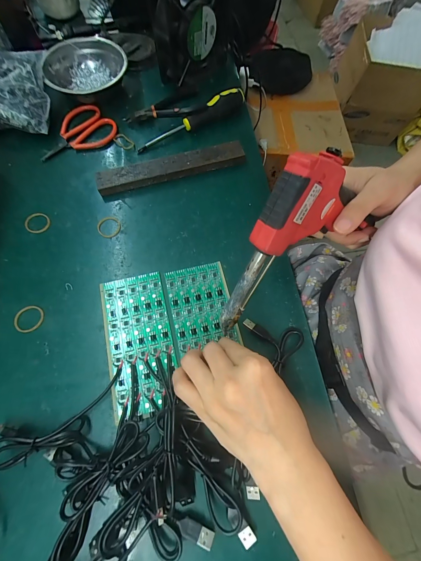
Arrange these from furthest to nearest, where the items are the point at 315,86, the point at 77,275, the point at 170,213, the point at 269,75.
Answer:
the point at 315,86
the point at 269,75
the point at 170,213
the point at 77,275

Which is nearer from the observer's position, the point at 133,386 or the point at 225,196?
the point at 133,386

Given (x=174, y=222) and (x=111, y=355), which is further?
(x=174, y=222)

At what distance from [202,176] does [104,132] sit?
6.77 inches

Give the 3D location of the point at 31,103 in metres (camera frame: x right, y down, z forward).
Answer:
(-0.257, -0.254, 0.349)

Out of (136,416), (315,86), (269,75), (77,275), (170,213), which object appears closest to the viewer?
(136,416)

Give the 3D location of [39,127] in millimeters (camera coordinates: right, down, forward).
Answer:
(-246, -219, 349)

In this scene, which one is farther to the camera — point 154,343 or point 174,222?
point 174,222

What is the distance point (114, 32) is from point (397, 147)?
163.2 centimetres

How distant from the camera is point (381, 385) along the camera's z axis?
0.727 feet

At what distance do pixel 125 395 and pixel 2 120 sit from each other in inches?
16.08

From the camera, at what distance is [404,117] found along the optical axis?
127.6 centimetres

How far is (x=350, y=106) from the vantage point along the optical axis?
48.07 inches

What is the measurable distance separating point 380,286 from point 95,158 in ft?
1.309

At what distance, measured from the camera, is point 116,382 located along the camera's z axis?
10.11 inches

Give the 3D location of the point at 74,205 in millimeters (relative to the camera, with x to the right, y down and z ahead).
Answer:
(-186, -103, 333)

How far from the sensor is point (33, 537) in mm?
214

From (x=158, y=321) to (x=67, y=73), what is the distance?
436 millimetres

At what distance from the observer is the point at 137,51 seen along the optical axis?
419 millimetres

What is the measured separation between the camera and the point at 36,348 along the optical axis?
0.873 feet

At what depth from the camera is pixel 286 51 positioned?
2.630 ft

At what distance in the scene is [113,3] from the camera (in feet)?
1.354

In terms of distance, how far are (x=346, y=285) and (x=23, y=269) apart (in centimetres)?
41.0
